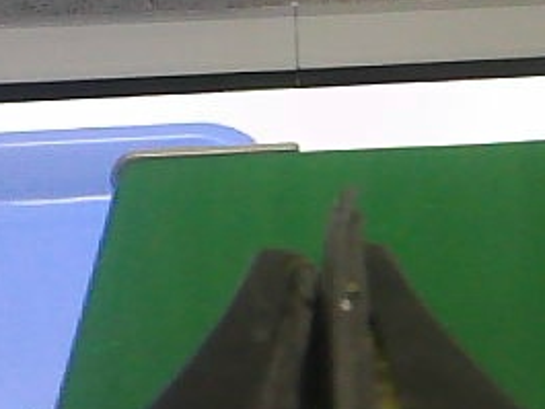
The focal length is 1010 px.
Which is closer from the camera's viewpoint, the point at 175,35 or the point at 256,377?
the point at 256,377

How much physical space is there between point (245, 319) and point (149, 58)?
0.52m

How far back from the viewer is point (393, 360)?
85 millimetres

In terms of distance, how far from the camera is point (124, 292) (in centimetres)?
37.2

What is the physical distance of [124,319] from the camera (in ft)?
1.19

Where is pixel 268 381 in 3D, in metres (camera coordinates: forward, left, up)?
(0.084, 0.000, -0.014)

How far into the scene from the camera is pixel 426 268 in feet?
1.22

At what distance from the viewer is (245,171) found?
16.79 inches

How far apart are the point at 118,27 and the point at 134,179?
189 millimetres

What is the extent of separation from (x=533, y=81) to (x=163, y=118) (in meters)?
0.22

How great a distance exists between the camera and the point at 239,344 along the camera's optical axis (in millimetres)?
91

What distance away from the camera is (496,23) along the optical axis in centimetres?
58.2

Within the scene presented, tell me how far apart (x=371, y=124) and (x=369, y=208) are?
177 mm

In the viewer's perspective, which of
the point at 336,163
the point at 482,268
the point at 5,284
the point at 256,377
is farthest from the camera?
the point at 5,284

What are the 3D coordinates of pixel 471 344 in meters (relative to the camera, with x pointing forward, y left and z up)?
(0.339, -0.066, -0.046)

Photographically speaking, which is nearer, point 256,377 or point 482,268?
point 256,377

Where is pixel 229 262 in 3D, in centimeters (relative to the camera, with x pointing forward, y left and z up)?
(38.2, 1.6, -2.1)

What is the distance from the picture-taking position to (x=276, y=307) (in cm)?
9.7

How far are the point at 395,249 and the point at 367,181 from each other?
4.7cm

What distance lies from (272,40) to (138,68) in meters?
0.08

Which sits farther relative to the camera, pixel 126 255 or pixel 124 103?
pixel 124 103

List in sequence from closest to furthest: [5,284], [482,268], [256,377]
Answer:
1. [256,377]
2. [482,268]
3. [5,284]

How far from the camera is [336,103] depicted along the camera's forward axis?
0.59 m
